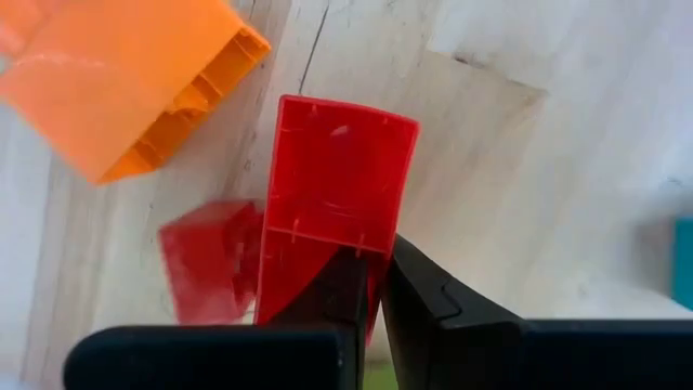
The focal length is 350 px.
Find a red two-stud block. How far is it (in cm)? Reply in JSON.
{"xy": [342, 141], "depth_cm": 8.4}
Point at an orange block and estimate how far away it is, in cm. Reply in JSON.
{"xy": [121, 75], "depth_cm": 9.3}
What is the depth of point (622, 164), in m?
0.120
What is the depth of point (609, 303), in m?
0.130
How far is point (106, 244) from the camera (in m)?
0.138
